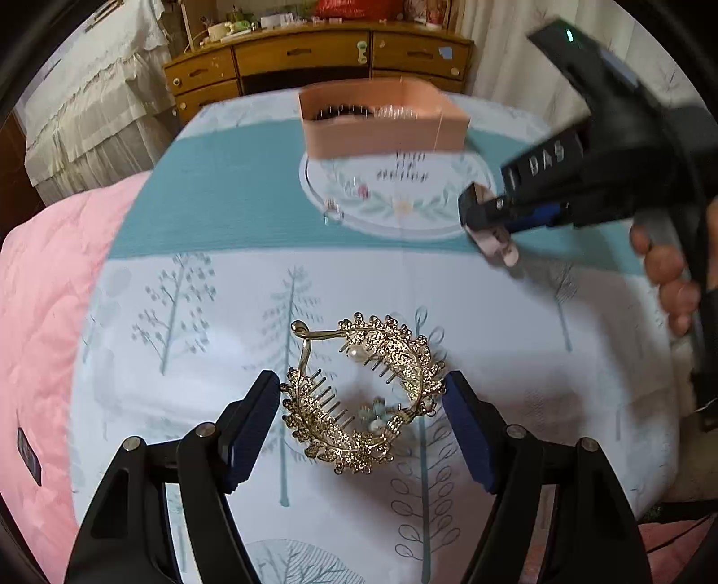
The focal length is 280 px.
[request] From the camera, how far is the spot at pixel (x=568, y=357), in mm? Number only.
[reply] 152
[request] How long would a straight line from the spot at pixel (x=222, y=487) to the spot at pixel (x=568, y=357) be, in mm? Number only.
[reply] 210
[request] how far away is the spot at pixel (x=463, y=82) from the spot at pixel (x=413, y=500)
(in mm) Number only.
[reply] 1114
